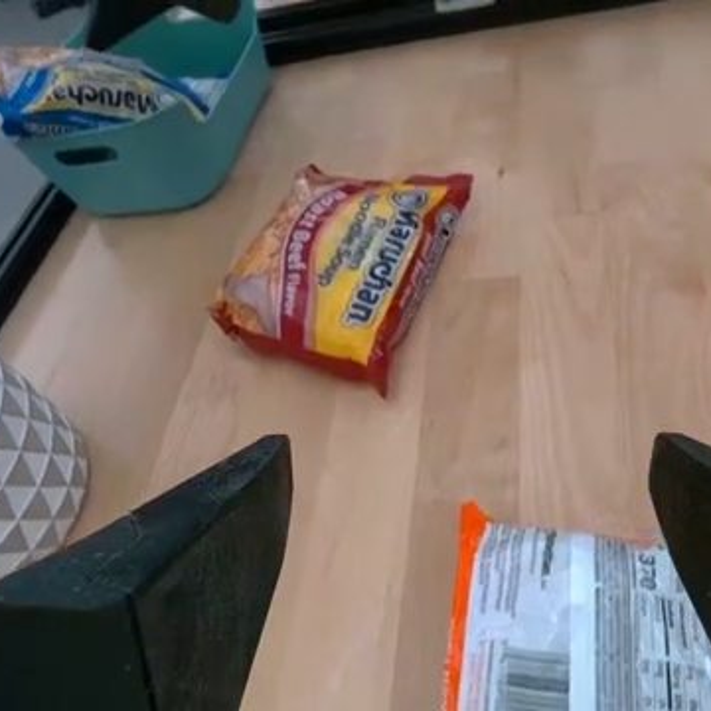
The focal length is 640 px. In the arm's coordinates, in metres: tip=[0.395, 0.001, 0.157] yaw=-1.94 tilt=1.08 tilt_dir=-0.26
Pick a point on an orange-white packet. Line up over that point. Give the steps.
Orange-white packet: pixel (579, 638)
Spot straight below the gripper: (534, 679)
Error right in the picture ≈ 0.016 m
Error up in the picture ≈ 0.011 m
Picture right, in the arm's axes = (cos(yaw), sin(yaw)) = (cos(-1.94), sin(-1.94)) = (-0.361, -0.933)
Picture up, in the arm's axes = (-sin(yaw), cos(yaw)) = (0.933, -0.361)
Move = error right × picture right + error up × picture up = 0.016 × (-0.361, -0.933) + 0.011 × (0.933, -0.361) = (0.004, -0.019) m
New position = tip + move = (0.395, 0.001) + (0.004, -0.019) = (0.399, -0.018) m
Distance to move = √(0.004² + (-0.019)²) = 0.019 m
Lined up before the move (within 0.02 m)? 0.019 < 0.02, so yes
